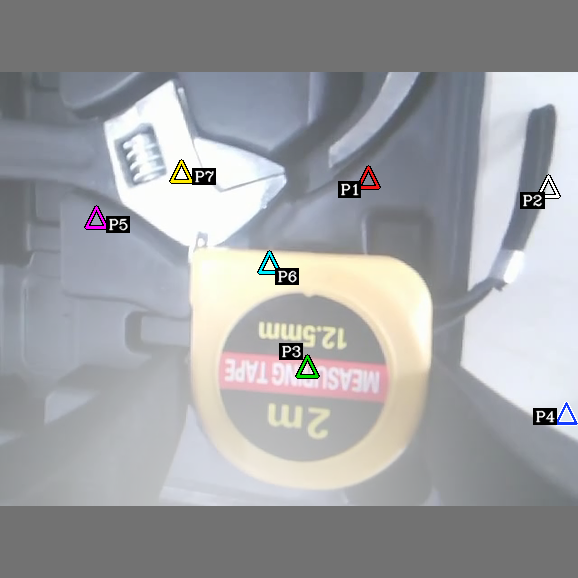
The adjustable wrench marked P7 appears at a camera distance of 145 mm.
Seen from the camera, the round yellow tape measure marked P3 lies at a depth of 98 mm.
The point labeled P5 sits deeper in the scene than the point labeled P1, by 21 mm.
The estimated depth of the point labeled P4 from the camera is 139 mm.
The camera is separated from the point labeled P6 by 100 mm.
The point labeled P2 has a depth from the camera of 135 mm.
